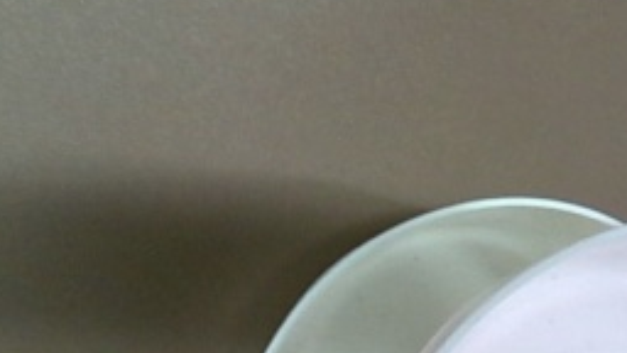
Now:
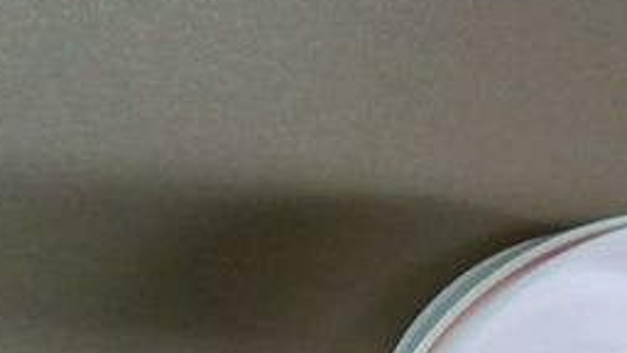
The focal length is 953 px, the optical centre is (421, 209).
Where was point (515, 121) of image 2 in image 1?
[407, 119]
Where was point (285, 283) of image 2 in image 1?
[194, 253]
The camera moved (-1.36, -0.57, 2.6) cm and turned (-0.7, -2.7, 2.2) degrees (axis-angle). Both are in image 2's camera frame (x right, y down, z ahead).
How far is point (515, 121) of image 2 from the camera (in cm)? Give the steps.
Same point in image 1: (407, 119)
Lens distortion: small
Corrected for the turn = (407, 119) rotated by (0.7, 2.7, -2.2) degrees = (448, 107)
Disparity in x = 448 - 515 = -67 px
Pixels from centre = 448 - 421 = 27 px
Depth = (focal length * move right - pixels from centre * move ahead) / disparity = (953 * (-1.36) - 27 * 2.6) / (-67) = (-1296.08 - 70.2) / (-67) = -1366.28 / (-67) = 20.4 cm
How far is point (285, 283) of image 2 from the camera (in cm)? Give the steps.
Same point in image 1: (194, 253)
Lens distortion: small
Corrected for the turn = (194, 253) rotated by (0.7, 2.7, -2.2) degrees = (243, 249)
Disparity in x = 243 - 285 = -42 px
Pixels from centre = 243 - 421 = -178 px
Depth = (focal length * move right - pixels from centre * move ahead) / disparity = (953 * (-1.36) - (-178) * 2.6) / (-42) = (-1296.08 - (-462.8)) / (-42) = -833.28 / (-42) = 19.8 cm
